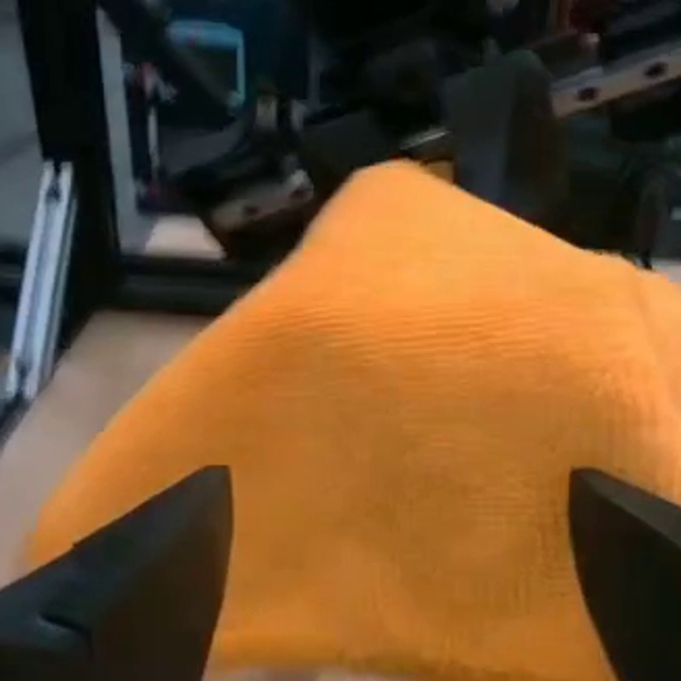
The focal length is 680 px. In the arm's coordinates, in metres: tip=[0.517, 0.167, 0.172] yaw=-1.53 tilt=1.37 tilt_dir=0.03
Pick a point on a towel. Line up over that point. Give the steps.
Towel: at (397, 395)
Going straight down, the gripper lands at: (398, 566)
Error right in the image ≈ -0.001 m
Error up in the image ≈ 0.017 m
Image right, in the arm's axes = (cos(yaw), sin(yaw)) = (cos(-1.53), sin(-1.53)) = (0.041, -0.999)
Image up, in the arm's axes = (-sin(yaw), cos(yaw)) = (0.999, 0.041)
Move = error right * image right + error up * image up = -0.001 * (0.041, -0.999) + 0.017 * (0.999, 0.041) = (0.017, 0.002) m
Target = tip + move = (0.517, 0.167) + (0.017, 0.002) = (0.534, 0.169) m
Distance to move = sqrt(0.017^2 + 0.002^2) = 0.017 m
Already lined up (within 0.02 m)? 0.017 < 0.02, so yes
